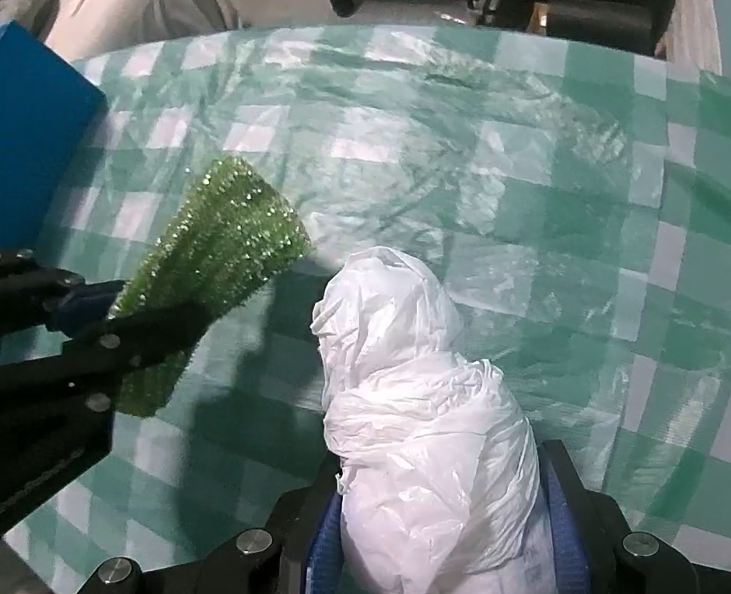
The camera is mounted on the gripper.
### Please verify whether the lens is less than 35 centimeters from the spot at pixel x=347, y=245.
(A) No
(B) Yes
(B) Yes

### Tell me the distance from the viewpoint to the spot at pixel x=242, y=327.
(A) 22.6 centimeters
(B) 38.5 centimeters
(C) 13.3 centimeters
(A) 22.6 centimeters

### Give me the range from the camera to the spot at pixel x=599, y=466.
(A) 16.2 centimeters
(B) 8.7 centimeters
(A) 16.2 centimeters

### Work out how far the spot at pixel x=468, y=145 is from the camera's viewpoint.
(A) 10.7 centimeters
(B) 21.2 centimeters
(B) 21.2 centimeters

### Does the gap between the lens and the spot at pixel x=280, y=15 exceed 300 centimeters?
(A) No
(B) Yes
(A) No

